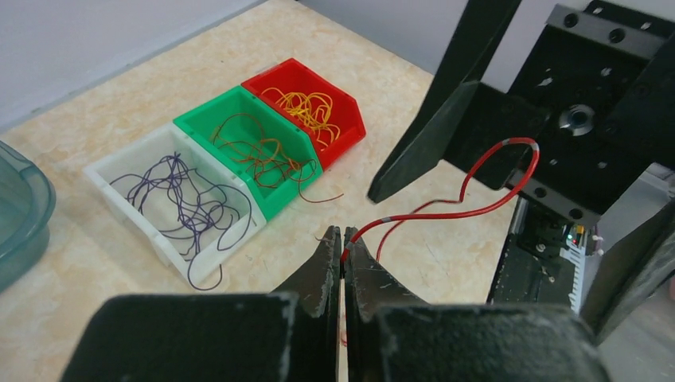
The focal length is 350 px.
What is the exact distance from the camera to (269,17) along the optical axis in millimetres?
788

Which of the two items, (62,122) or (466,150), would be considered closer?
(466,150)

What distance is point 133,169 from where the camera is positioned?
0.43 metres

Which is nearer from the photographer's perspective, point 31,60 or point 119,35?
point 31,60

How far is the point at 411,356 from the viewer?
0.03m

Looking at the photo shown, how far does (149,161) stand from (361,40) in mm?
571

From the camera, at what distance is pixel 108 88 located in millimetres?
566

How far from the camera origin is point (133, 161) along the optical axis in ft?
1.41

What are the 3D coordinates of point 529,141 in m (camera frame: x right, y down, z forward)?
(0.094, -0.025, 0.173)

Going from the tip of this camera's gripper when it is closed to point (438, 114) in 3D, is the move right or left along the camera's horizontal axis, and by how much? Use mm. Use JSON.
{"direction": "right", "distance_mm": 43}

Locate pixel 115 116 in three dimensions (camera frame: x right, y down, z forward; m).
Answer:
(-0.359, -0.118, 0.537)

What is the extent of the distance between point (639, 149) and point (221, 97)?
0.48 m

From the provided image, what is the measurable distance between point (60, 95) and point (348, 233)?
62.6 centimetres

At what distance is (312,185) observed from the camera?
0.55 m

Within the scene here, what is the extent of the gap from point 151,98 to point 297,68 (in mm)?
250

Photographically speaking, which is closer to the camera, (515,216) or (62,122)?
(62,122)

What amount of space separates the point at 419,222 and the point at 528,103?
386 millimetres

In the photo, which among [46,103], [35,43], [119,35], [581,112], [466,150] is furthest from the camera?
[119,35]

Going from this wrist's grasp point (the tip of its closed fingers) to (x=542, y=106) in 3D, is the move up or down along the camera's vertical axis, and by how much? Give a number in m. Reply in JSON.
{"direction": "up", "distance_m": 0.064}

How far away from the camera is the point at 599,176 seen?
172 mm

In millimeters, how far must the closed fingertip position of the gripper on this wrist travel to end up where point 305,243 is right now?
345

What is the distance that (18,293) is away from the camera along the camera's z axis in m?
0.38

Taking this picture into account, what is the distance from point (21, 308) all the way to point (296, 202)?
33.5 centimetres

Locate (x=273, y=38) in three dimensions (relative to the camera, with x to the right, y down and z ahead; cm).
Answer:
(-15.2, -33.2, 74.5)

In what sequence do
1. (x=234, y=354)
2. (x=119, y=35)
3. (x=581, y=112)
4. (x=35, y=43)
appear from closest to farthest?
(x=234, y=354) → (x=581, y=112) → (x=35, y=43) → (x=119, y=35)

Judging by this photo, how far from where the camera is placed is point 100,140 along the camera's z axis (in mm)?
508

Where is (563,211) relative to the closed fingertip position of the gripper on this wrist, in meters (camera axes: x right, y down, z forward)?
(0.118, -0.009, 0.032)
